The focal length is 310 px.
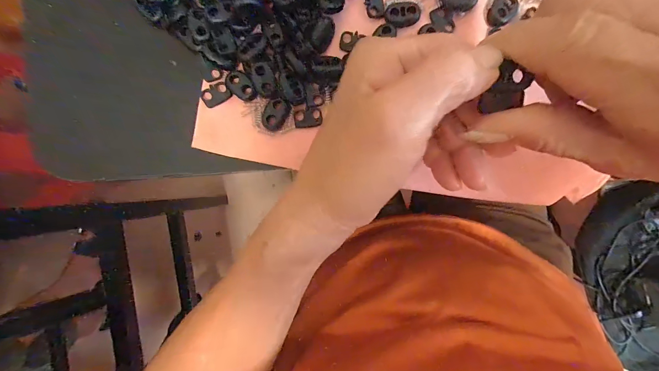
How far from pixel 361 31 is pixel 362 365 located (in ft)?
0.76

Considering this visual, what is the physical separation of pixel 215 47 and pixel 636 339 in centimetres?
70.0

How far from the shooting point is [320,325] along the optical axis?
0.22m

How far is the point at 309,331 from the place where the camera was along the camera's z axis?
0.714 ft

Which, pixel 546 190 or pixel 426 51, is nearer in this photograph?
pixel 426 51

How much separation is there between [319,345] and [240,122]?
0.540ft

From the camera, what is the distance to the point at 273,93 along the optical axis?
0.639 ft

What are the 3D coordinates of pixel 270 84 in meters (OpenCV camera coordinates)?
(-0.038, -0.064, 0.194)

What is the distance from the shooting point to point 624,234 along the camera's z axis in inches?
18.07

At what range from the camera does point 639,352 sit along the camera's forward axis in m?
0.47

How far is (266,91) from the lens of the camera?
195 millimetres

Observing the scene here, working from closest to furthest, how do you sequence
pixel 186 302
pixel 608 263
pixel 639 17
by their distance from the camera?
pixel 639 17
pixel 186 302
pixel 608 263

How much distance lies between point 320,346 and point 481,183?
0.16 m

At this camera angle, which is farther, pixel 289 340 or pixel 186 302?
pixel 289 340

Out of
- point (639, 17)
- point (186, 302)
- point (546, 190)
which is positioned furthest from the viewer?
point (546, 190)

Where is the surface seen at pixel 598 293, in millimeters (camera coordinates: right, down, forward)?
(402, 162, 458)

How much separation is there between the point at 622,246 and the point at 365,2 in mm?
539

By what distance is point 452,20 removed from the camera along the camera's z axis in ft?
0.63

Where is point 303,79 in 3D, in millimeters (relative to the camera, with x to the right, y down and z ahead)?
(-16, -66, 190)

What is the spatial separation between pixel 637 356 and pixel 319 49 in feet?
2.14

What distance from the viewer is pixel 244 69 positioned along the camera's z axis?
19.3 centimetres

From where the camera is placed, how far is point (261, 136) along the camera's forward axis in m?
0.20

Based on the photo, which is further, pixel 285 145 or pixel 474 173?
pixel 285 145
